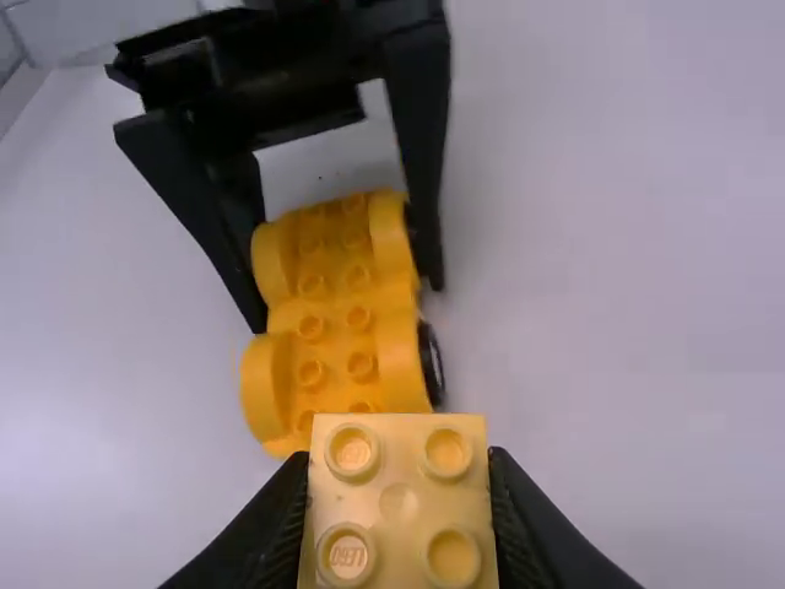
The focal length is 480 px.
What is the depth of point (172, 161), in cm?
14.7
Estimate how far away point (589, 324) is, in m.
0.165
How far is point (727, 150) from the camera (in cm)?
19.2
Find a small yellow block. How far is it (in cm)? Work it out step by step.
Position in the image: (399, 512)
Edges: (309, 501), (488, 501)
Apparent size = 488 - 309 = 179 px
True size ≈ 3.0 cm
Distance from the camera = focal length * true size / apparent size = 480 * 3.0 / 179 = 8.0 cm
